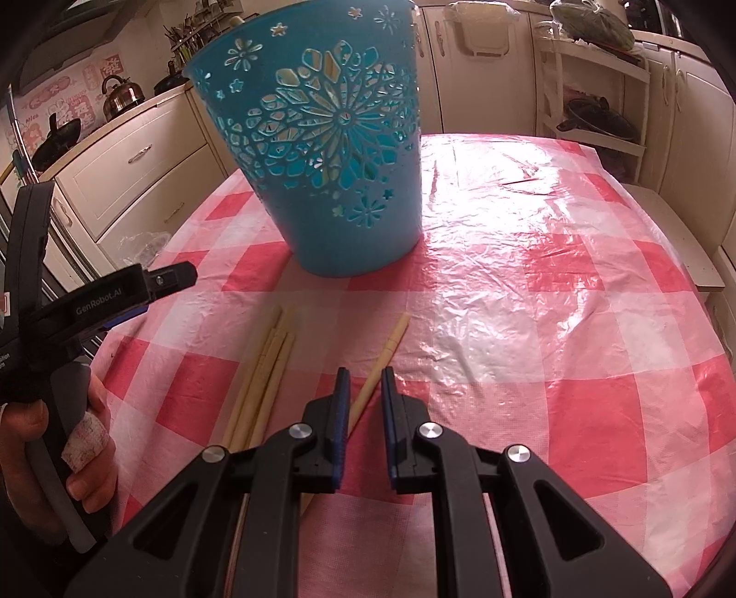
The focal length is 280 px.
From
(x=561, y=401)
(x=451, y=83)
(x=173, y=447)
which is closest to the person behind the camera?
(x=561, y=401)

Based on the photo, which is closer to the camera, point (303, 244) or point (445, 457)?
point (445, 457)

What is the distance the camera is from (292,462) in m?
0.07

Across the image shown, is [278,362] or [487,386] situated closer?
[487,386]

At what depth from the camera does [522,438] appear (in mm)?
96

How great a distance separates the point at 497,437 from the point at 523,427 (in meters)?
0.01

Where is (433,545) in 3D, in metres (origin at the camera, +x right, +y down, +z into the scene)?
(0.025, 0.091, 0.077)

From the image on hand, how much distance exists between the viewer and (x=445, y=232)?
191 mm

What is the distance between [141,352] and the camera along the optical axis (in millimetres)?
179

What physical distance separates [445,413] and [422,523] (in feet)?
0.16

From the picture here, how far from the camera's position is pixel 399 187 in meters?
0.14

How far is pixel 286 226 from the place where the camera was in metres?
0.16

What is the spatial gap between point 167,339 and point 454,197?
10.29 inches

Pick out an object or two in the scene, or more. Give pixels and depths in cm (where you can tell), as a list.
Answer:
- wire rack (604, 142)
- teal cut-out bucket (331, 152): 11.4 cm
- single chopstick (386, 349): 14.2 cm
- red-and-white checked tablecloth (528, 285): 14.5 cm

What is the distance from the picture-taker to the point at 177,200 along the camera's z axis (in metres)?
1.00

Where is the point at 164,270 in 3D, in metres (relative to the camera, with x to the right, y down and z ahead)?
(-0.125, -0.023, 0.140)

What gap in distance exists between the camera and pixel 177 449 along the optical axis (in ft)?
0.40

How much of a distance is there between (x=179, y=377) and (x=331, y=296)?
0.12 metres
